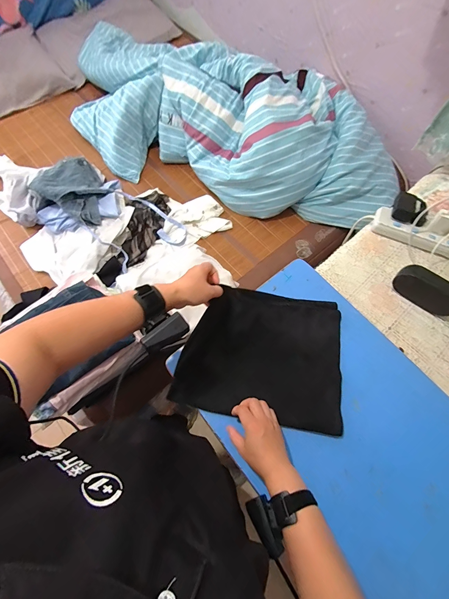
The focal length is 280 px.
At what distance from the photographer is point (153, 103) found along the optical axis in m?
1.17

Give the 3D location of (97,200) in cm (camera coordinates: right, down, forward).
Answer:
(-48.9, -38.0, 109.0)

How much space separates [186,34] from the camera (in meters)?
1.67

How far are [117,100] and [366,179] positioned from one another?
1.05 meters

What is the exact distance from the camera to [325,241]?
3.677 feet

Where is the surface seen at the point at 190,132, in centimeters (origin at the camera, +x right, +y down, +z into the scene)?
(-13.3, -65.9, 112.2)

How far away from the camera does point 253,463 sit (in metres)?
0.42

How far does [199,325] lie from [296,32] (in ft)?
4.64

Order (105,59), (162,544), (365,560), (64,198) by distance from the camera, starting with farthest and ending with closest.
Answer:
(105,59)
(64,198)
(365,560)
(162,544)

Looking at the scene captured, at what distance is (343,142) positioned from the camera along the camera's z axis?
1062 mm

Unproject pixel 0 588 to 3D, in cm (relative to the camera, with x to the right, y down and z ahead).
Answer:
(-9.8, 12.6, 12.3)

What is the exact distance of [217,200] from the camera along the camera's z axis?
3.842 feet

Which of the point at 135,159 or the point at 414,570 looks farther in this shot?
the point at 135,159

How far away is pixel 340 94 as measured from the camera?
1129mm

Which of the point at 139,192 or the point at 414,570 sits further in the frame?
the point at 139,192

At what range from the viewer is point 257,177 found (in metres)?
1.03

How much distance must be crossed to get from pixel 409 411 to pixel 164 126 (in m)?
1.29

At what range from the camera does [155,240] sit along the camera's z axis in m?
1.12

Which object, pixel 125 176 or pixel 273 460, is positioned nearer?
pixel 273 460

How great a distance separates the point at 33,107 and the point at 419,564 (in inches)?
86.07

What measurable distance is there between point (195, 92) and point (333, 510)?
1.32m

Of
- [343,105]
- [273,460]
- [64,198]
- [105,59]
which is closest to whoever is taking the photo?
[273,460]

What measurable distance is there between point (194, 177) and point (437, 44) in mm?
926
